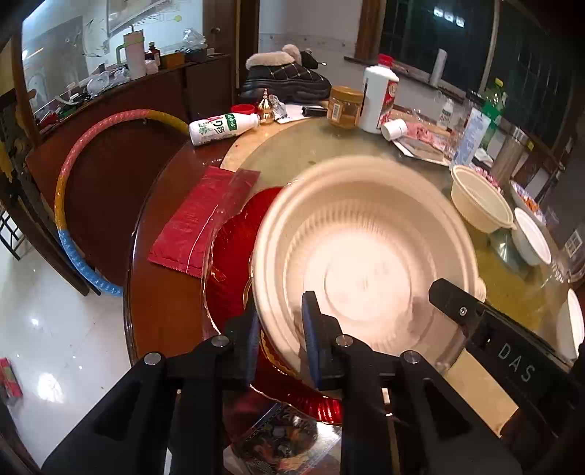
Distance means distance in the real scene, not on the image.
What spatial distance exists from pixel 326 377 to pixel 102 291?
1.331 m

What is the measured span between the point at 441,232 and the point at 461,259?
26mm

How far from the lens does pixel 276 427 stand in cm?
12.0

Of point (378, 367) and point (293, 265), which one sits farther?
point (293, 265)

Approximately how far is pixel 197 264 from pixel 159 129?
99.4cm

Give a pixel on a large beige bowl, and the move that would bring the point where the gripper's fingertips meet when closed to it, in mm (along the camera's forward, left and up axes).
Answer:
(366, 263), offset (21, -60, 18)

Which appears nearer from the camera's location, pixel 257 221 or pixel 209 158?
pixel 257 221

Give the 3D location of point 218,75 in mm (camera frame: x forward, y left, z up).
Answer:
(1101, 393, 1029)

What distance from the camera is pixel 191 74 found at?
0.920m

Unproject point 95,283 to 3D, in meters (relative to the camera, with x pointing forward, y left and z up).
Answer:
(0.654, 0.732, -0.173)

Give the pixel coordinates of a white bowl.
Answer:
[530,238]

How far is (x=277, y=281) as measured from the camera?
10.8cm

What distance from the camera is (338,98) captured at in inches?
15.04

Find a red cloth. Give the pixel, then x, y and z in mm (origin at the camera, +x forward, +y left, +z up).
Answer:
(197, 223), at (256, 100, 20)

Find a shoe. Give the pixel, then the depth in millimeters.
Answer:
(285, 80), 487 millimeters

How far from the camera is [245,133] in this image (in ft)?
1.432

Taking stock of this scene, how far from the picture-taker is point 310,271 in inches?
5.63

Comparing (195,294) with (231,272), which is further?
(195,294)

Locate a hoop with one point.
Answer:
(73, 183)

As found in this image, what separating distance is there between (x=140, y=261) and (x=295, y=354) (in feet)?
0.755

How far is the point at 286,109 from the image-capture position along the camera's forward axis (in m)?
0.519

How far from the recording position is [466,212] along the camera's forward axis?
26.4cm
